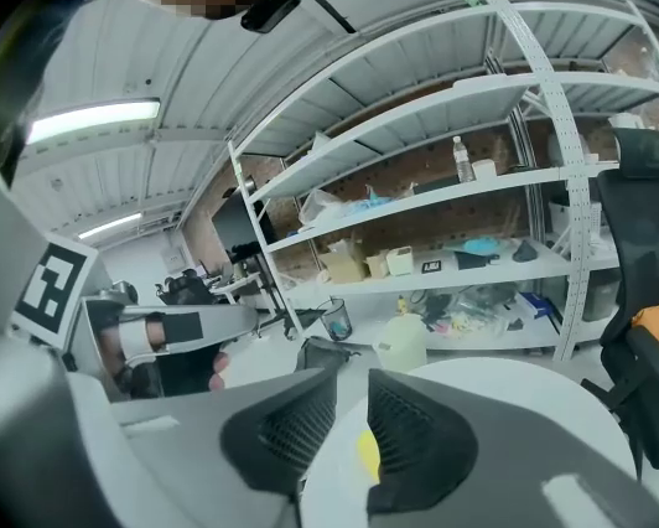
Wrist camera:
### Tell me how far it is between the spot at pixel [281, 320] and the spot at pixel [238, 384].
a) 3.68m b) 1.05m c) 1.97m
b

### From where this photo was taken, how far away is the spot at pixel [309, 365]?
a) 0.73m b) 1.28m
b

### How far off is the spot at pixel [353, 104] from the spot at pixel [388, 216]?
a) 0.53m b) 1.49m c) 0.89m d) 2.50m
c

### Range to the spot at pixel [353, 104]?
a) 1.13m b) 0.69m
a

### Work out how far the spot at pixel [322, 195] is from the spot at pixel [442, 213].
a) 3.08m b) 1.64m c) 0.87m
c

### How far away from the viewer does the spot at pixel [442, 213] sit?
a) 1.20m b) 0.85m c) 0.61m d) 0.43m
a

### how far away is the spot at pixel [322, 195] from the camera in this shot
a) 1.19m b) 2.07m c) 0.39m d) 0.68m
a

